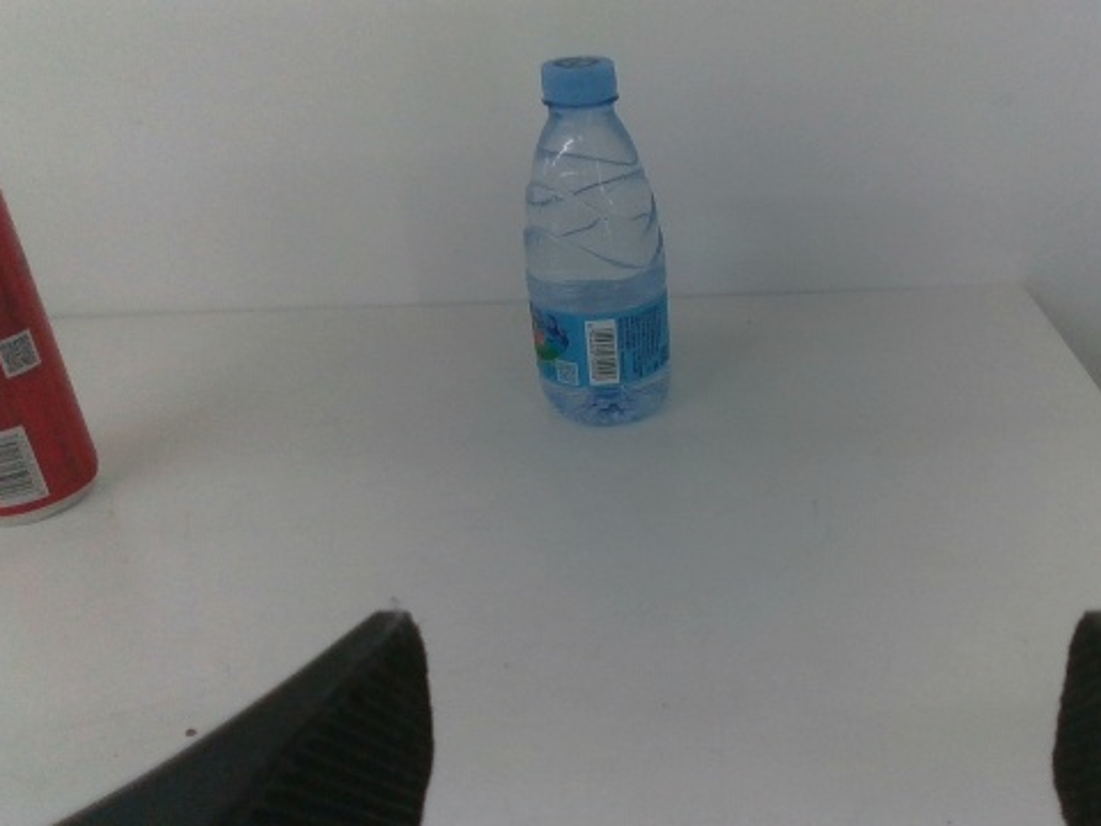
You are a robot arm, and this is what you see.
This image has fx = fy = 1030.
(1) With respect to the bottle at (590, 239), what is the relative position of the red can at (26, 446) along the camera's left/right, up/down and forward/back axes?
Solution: Left: 9.2 inches, down: 3.6 inches, back: 1.1 inches.
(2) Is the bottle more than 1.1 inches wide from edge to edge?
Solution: Yes.
